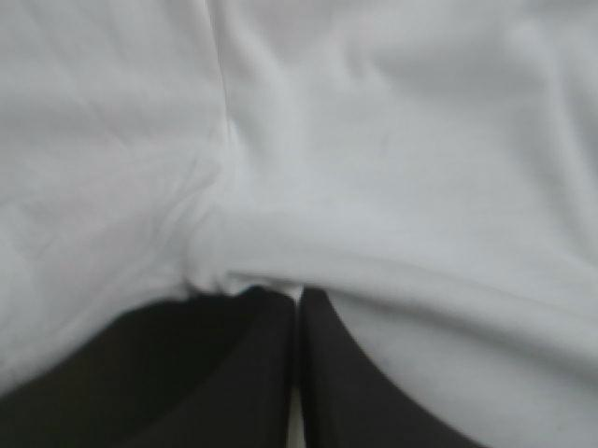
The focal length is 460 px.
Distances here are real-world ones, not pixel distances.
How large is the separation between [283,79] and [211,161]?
0.04 meters

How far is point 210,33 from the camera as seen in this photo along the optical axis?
17.6cm

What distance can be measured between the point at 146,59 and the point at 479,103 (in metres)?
0.13

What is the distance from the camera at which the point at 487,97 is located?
183 mm

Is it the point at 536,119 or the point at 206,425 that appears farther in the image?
the point at 536,119

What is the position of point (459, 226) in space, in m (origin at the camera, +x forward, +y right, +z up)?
(0.185, 0.065, -0.010)

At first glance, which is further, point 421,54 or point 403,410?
point 421,54

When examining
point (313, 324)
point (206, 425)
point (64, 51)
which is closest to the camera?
point (206, 425)

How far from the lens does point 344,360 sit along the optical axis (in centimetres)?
8.2

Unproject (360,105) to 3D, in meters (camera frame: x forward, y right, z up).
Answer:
(0.184, 0.026, 0.038)

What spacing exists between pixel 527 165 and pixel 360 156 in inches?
2.62

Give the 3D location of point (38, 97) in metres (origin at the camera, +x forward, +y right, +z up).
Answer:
(0.175, -0.096, 0.039)

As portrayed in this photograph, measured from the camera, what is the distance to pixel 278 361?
0.08m

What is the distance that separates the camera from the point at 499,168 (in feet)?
0.61

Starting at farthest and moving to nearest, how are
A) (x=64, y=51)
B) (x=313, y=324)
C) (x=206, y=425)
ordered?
(x=64, y=51) > (x=313, y=324) > (x=206, y=425)

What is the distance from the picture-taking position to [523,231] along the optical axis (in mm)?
186

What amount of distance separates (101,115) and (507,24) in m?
0.16

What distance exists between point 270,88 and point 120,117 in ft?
0.19

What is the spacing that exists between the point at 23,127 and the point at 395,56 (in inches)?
5.65

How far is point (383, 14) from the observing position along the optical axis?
179mm

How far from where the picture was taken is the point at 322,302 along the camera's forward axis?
107 millimetres

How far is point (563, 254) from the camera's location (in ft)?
0.61
